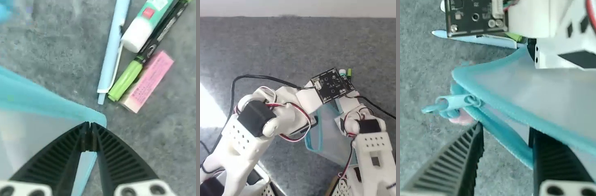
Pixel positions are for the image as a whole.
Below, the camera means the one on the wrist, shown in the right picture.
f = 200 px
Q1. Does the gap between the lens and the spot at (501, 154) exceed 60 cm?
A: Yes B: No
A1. B

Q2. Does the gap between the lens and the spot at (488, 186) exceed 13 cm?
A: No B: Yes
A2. B

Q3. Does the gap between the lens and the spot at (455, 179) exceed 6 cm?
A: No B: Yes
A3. B

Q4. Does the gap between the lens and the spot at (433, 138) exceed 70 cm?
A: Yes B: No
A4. B

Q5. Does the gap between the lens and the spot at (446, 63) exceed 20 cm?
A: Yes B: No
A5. A

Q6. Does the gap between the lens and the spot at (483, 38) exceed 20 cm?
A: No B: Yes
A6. B

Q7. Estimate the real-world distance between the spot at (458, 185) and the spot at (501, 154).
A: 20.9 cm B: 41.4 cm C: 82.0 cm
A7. A

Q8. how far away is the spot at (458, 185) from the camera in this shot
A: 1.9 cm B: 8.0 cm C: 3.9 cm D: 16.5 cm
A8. B

